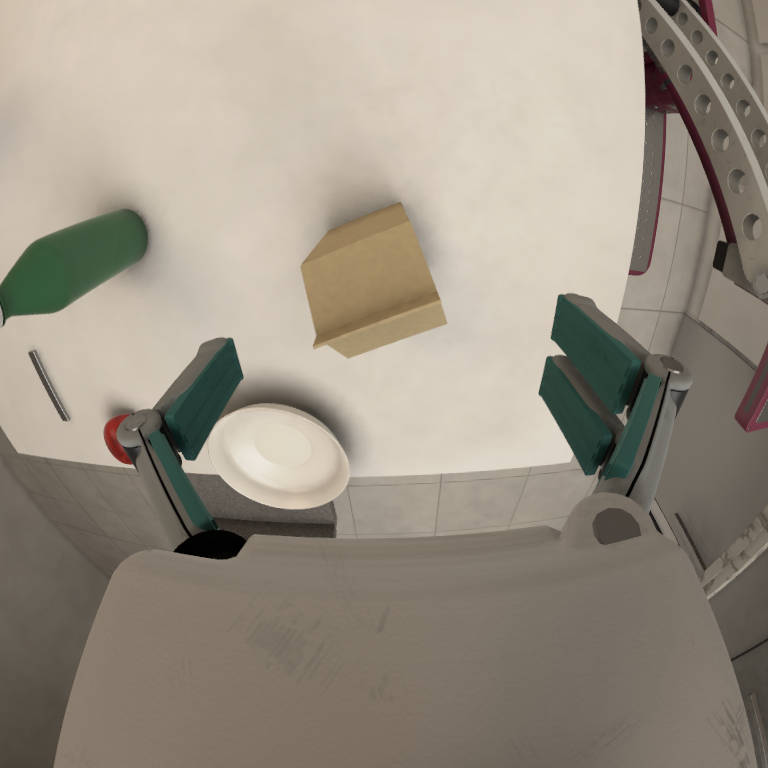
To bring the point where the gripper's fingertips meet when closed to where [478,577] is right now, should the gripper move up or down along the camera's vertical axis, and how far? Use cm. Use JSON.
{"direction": "down", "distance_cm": 3.4}

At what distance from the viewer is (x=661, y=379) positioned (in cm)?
7.0

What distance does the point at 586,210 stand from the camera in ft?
1.016

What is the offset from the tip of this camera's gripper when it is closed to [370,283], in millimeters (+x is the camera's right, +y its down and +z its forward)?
(-12, -48, 80)

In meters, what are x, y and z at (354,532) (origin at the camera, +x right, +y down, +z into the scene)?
(-0.169, 0.849, 1.916)

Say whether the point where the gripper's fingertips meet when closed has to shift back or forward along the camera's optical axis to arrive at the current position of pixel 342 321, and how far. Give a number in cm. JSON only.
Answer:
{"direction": "forward", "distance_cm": 8.2}

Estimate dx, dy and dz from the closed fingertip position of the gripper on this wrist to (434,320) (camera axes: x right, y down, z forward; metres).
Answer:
(0.031, -0.030, 0.107)

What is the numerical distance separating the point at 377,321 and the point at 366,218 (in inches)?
5.97

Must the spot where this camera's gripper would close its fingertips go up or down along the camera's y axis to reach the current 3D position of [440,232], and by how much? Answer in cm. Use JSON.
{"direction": "up", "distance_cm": 13.9}

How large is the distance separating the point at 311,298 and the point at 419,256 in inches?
2.85

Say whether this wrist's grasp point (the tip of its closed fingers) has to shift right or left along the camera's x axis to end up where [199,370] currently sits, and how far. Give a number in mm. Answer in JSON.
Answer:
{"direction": "left", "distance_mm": 64}

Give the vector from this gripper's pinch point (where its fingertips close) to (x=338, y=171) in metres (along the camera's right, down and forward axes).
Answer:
(-0.047, -0.190, 0.168)

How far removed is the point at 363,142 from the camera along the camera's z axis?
11.08 inches

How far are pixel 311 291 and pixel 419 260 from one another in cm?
7.1

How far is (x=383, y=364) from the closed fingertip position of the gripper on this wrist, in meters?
0.291

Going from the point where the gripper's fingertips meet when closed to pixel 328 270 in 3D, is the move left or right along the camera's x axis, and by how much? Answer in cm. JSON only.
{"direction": "left", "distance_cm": 3.9}

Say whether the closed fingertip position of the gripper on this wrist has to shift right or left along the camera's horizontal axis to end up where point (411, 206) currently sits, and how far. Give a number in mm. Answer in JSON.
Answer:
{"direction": "right", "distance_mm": 23}

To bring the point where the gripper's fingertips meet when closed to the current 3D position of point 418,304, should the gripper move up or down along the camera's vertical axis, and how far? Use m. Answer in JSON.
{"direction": "up", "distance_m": 0.031}

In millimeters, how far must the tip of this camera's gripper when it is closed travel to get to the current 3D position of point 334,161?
261

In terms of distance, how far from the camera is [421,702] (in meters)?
0.023
